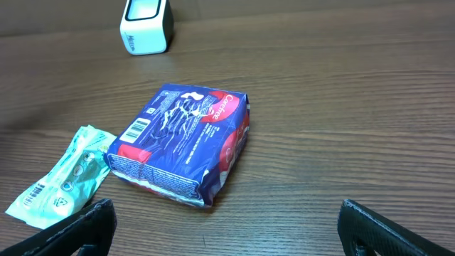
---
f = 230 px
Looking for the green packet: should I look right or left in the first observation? left
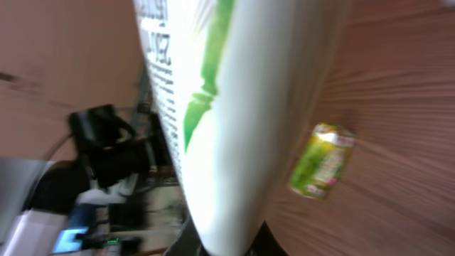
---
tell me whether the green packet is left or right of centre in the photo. right
